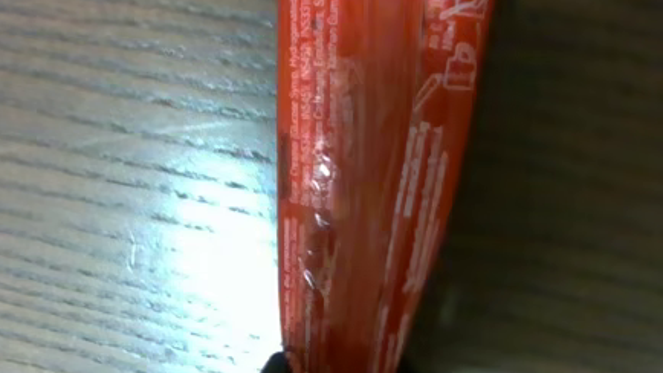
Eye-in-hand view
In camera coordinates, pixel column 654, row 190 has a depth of 76mm.
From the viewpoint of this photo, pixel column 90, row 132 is 87mm away.
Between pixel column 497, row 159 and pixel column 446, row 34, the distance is 24mm.
